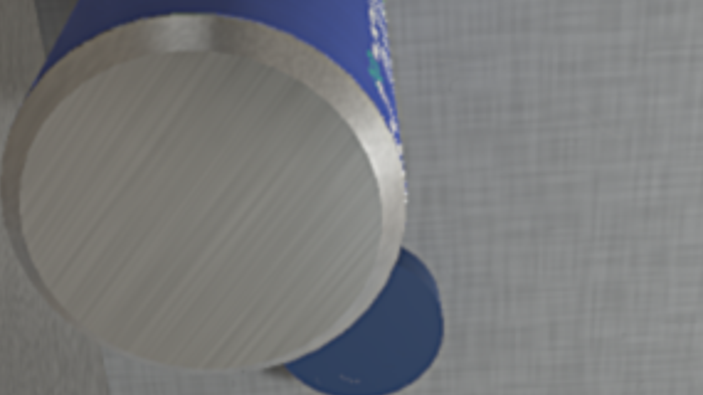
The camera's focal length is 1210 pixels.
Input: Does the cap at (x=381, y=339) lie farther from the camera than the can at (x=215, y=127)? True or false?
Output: True
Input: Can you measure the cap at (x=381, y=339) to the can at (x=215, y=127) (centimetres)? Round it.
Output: 16
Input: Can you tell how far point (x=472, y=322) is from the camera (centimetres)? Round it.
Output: 35
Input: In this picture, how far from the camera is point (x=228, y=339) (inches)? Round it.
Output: 8
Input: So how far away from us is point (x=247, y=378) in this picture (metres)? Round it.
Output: 0.36
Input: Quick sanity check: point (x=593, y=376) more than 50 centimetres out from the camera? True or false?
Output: False
